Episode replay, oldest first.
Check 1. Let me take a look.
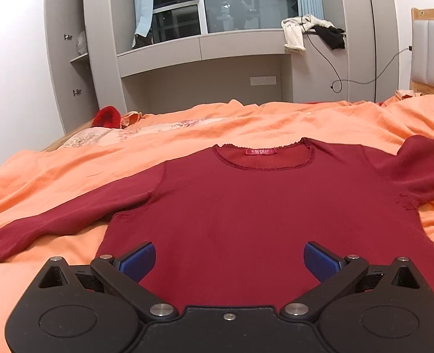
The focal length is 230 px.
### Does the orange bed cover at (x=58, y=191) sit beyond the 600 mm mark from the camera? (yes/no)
No.

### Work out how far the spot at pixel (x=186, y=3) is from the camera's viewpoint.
1839 mm.

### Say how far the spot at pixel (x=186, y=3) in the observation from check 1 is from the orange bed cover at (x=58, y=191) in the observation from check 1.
2295 mm.

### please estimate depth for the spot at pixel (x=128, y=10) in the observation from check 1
1594 mm.

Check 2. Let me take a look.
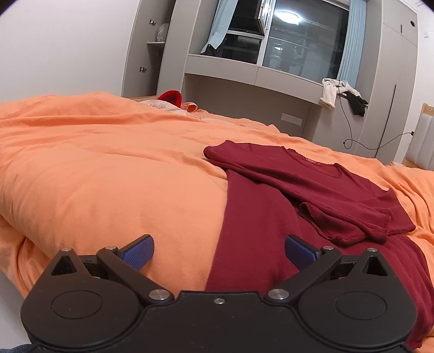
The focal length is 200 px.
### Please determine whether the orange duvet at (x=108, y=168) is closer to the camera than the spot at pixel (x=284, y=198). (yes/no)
Yes.

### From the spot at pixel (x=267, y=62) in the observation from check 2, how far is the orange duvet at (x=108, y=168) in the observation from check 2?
2607 mm.

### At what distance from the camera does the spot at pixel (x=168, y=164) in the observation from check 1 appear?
419 mm.

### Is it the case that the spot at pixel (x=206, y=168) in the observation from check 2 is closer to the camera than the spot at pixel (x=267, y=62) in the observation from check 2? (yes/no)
Yes.

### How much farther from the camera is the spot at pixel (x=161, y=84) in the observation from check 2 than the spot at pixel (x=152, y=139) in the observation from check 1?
1229 mm.

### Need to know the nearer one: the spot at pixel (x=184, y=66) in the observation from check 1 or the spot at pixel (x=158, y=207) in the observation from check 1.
The spot at pixel (x=158, y=207) in the observation from check 1.

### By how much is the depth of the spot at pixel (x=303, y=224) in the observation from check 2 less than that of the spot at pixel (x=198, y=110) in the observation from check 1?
921 mm.

